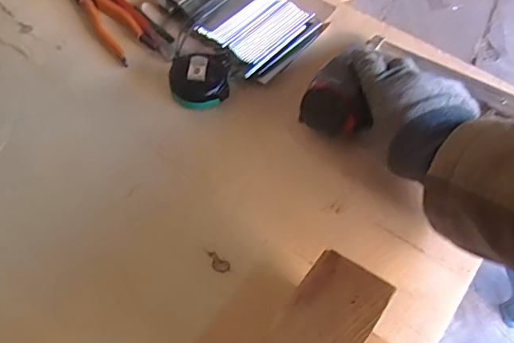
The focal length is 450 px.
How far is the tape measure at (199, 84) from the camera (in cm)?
51.5
